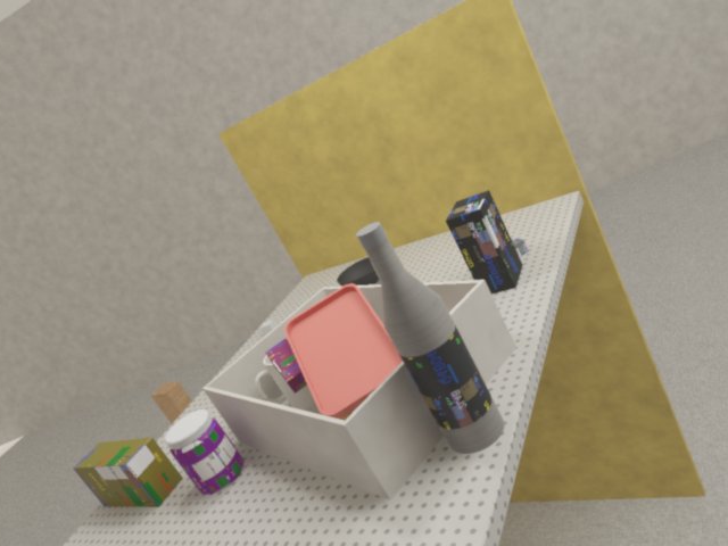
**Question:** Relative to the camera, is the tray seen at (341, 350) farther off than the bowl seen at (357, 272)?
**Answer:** No

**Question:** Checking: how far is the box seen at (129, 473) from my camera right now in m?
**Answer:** Approx. 0.97m

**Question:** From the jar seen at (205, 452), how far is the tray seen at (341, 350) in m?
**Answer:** Approx. 0.26m

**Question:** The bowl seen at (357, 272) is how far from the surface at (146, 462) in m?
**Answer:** Approx. 0.66m

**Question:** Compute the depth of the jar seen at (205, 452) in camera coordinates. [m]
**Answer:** Approx. 0.92m

